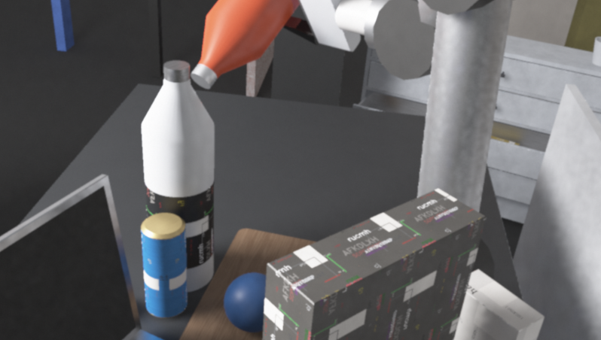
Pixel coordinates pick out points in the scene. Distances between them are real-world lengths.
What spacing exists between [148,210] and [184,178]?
8.3 centimetres

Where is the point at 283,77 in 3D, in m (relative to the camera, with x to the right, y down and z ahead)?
(-0.055, -0.302, 2.129)

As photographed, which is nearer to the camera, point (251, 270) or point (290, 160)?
point (251, 270)

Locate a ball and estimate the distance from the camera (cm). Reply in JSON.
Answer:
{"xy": [246, 302], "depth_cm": 78.9}

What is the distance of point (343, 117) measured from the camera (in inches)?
54.98

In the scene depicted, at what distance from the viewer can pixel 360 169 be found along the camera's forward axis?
3.973 ft

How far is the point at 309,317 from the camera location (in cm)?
45.3

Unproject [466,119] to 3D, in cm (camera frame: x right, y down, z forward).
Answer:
(16.9, -5.2, 66.6)

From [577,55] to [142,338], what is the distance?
1916mm

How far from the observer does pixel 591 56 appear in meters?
2.219

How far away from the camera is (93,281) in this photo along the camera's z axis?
0.717 meters

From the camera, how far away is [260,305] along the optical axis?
79.0 cm

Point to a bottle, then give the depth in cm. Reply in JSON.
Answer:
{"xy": [182, 167], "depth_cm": 78.9}

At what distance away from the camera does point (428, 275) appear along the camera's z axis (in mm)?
534

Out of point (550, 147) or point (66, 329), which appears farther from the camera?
point (550, 147)

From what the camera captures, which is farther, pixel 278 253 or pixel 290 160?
pixel 290 160

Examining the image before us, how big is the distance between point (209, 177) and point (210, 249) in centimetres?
11.5

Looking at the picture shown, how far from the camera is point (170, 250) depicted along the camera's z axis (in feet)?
2.583

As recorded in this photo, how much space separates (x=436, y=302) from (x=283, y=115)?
865 mm

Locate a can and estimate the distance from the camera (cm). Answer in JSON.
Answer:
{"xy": [165, 265], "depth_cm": 79.5}
